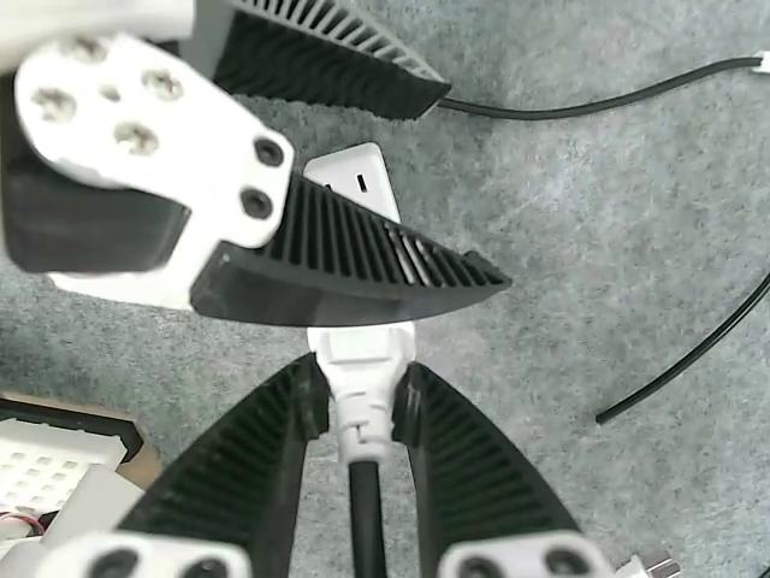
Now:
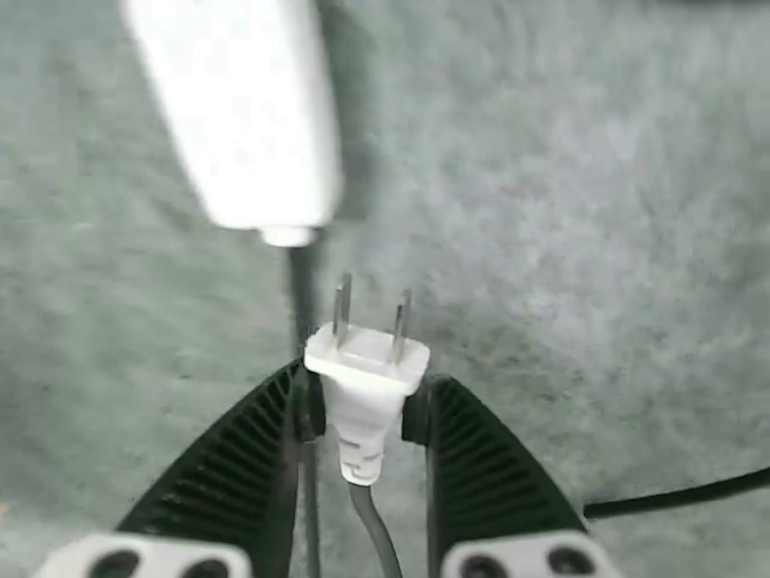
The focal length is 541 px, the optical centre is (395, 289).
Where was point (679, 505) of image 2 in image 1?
[658, 395]
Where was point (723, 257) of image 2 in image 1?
[630, 235]
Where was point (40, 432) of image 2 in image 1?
hidden
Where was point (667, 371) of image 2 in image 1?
[622, 310]
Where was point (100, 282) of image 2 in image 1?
[262, 352]
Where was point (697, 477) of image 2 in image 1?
[662, 374]
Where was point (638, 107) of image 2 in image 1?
[561, 170]
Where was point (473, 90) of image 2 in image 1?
[474, 182]
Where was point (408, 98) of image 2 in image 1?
[439, 194]
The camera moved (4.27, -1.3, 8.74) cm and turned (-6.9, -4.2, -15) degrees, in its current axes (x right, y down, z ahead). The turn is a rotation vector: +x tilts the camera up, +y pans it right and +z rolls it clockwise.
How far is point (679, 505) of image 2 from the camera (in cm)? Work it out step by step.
Same point in image 1: (658, 395)
Lens distortion: small
Corrected for the turn = (658, 395) rotated by (6.9, 4.2, 15) degrees = (672, 402)
Shift in y = 402 − 505 = -103 px
Pixels from centre = 402 − 289 = 113 px
Depth = (focal length × move down − pixels from centre × move ahead) / shift = (541 × (-1.3) − 113 × 8.74) / (-103) = (-703.3 − 987.62) / (-103) = -1690.92 / (-103) = 16.4 cm
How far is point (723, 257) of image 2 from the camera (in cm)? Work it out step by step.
Same point in image 1: (630, 235)
Lens distortion: small
Corrected for the turn = (630, 235) rotated by (6.9, 4.2, 15) degrees = (697, 237)
Shift in x = 697 − 723 = -26 px
Pixels from centre = 697 − 395 = 302 px
Depth = (focal length × move right − pixels from centre × move ahead) / shift = (541 × 4.27 − 302 × 8.74) / (-26) = (2310.07 − 2639.48) / (-26) = -329.41 / (-26) = 12.7 cm
